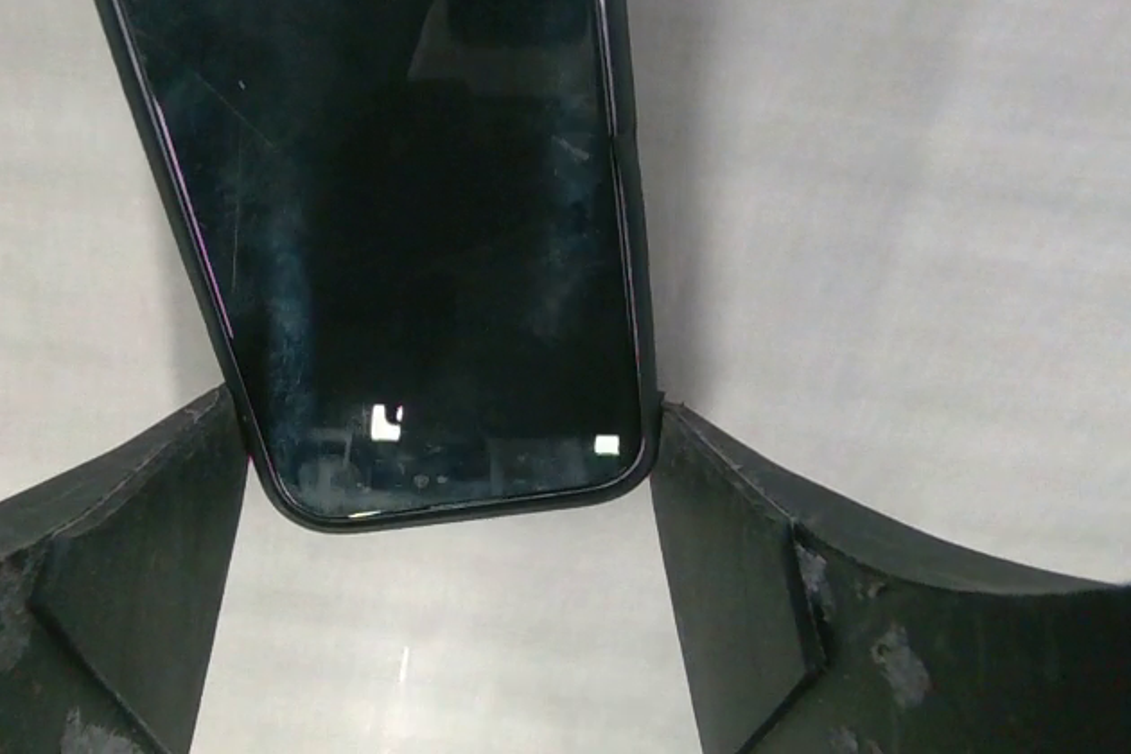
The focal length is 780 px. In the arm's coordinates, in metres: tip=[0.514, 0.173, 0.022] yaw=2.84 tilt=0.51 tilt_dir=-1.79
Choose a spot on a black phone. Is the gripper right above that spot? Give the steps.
Black phone: pixel (372, 36)
Spot straight below the gripper: (447, 413)
Error right in the picture ≈ -0.011 m
Error up in the picture ≈ 0.068 m
Picture right, in the arm's axes = (cos(yaw), sin(yaw)) = (cos(2.84), sin(2.84)) = (-0.955, 0.297)
Picture up, in the arm's axes = (-sin(yaw), cos(yaw)) = (-0.297, -0.955)
Move = error right × picture right + error up × picture up = -0.011 × (-0.955, 0.297) + 0.068 × (-0.297, -0.955) = (-0.010, -0.068) m
Goal = tip + move = (0.514, 0.173) + (-0.010, -0.068) = (0.504, 0.105) m
Length of the move = √((-0.010)² + (-0.068)²) = 0.069 m
Lined up (within 0.02 m)? 0.069 ≥ 0.02, so no
